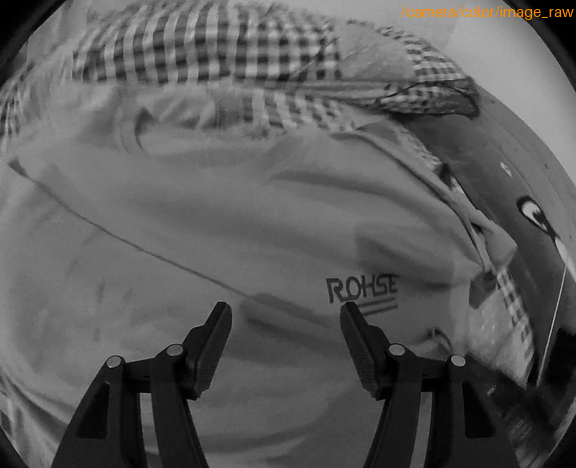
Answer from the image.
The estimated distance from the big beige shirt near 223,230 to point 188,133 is twelve centimetres.
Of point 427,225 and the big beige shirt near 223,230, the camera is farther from point 427,225.
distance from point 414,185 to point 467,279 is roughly fourteen centimetres
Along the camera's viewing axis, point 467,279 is twenty centimetres out.
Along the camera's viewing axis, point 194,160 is sixteen centimetres out.
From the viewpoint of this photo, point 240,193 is fifteen centimetres away.
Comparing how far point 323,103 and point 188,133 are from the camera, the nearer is point 188,133.
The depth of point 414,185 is eighteen centimetres.
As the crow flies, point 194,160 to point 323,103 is forty-four centimetres.
